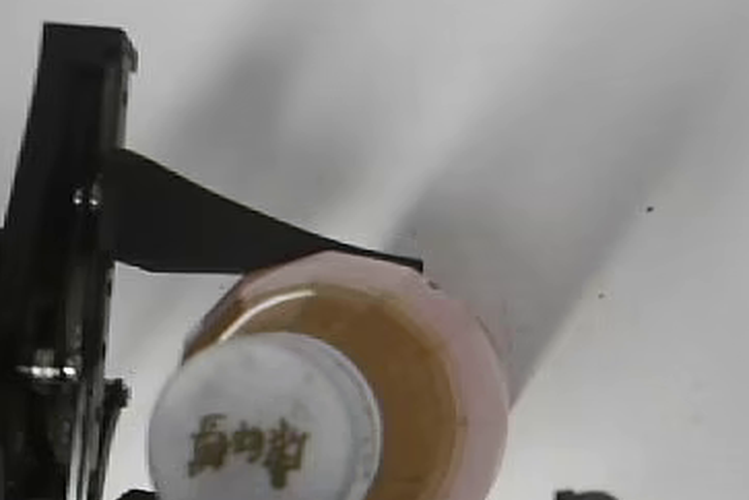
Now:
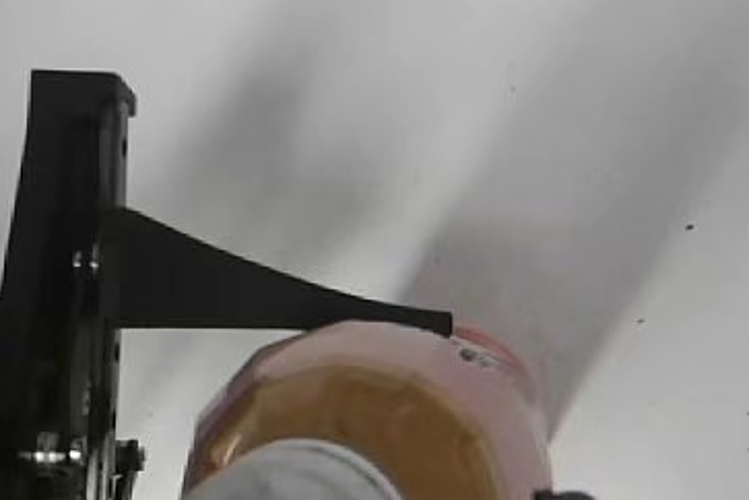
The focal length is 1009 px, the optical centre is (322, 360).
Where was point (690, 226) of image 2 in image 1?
[651, 207]
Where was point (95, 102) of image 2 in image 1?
[101, 54]
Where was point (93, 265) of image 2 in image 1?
[93, 202]
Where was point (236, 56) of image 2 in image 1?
[228, 32]
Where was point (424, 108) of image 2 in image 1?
[405, 88]
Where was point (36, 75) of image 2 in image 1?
[48, 28]
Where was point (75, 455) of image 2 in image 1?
[69, 371]
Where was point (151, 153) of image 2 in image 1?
[144, 122]
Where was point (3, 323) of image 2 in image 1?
[7, 250]
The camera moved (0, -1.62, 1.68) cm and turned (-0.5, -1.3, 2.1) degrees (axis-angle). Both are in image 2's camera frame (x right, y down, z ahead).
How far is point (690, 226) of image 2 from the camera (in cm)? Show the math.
Match in image 1: (651, 207)
Lens distortion: small
Corrected for the turn = (651, 207) rotated by (0.5, 1.3, -2.1) degrees = (671, 184)
Parallax in y = 184 - 226 = -42 px
Pixels from centre = 184 - 360 = -176 px
Depth = (focal length * move down - pixels from centre * move ahead) / parallax = (1009 * (-1.62) - (-176) * 1.68) / (-42) = (-1634.58 - (-295.68)) / (-42) = -1338.9 / (-42) = 31.9 cm
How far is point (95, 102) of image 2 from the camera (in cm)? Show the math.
Match in image 1: (101, 54)
Lens distortion: small
Corrected for the turn = (101, 54) rotated by (0.5, 1.3, -2.1) degrees = (113, 54)
Parallax in y = 54 - 102 = -48 px
Pixels from centre = 54 - 360 = -306 px
Depth = (focal length * move down - pixels from centre * move ahead) / parallax = (1009 * (-1.62) - (-306) * 1.68) / (-48) = (-1634.58 - (-514.08)) / (-48) = -1120.5 / (-48) = 23.3 cm
